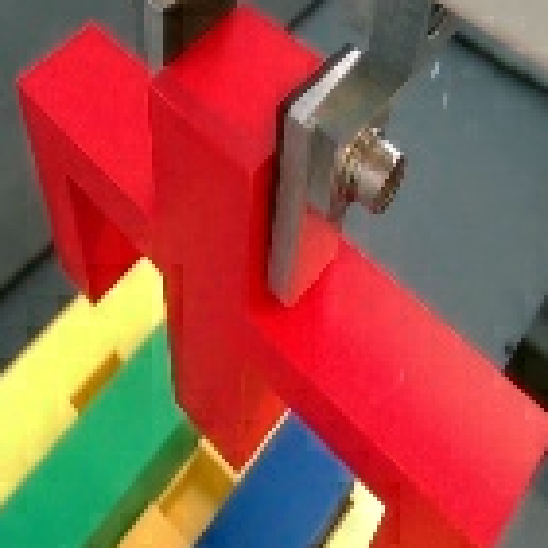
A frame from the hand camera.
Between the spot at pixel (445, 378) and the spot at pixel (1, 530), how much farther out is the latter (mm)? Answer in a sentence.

Behind the spot at pixel (445, 378), at a greater camera distance, sits the spot at pixel (1, 530), by 104 mm.

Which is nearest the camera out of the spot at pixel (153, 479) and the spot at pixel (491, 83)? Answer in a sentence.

Out of the spot at pixel (153, 479) and the spot at pixel (491, 83), closest to the camera is the spot at pixel (153, 479).

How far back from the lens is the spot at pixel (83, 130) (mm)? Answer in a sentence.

From the lens, the spot at pixel (83, 130) is about 170 mm away.

